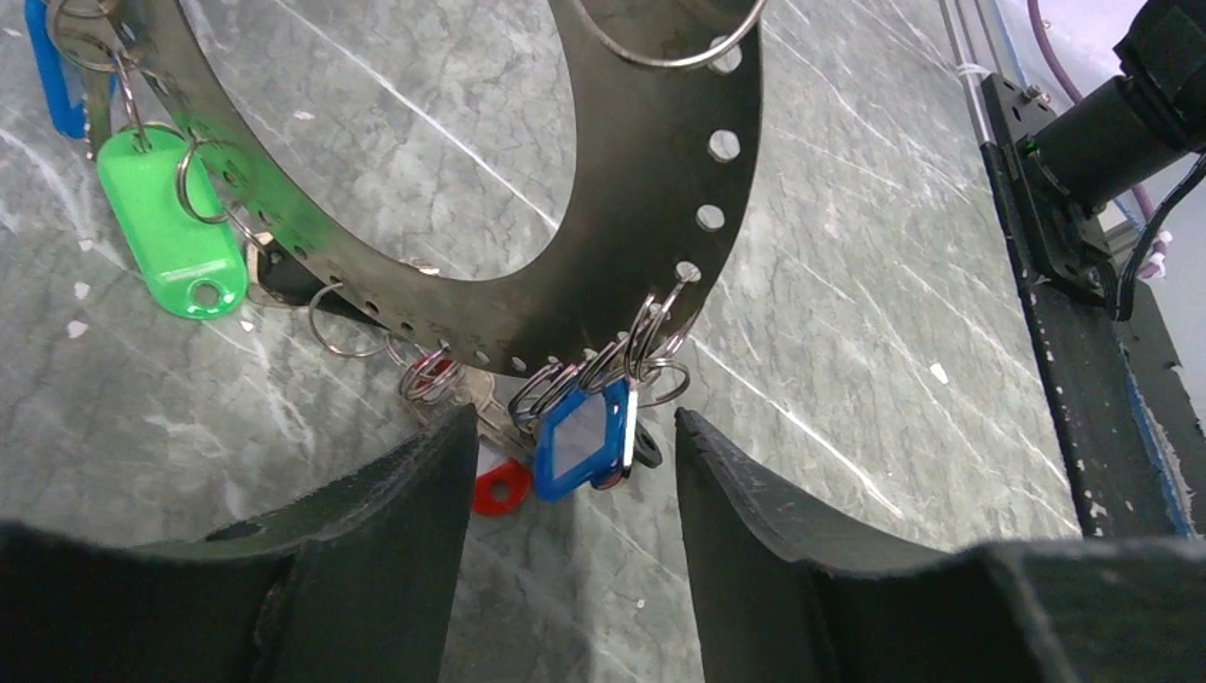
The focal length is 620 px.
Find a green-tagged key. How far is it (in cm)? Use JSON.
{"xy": [187, 249], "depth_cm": 14.7}
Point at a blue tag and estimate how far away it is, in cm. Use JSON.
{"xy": [583, 427], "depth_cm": 13.8}
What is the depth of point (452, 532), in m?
0.12
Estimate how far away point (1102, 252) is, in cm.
36.7
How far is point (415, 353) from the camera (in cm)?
17.7
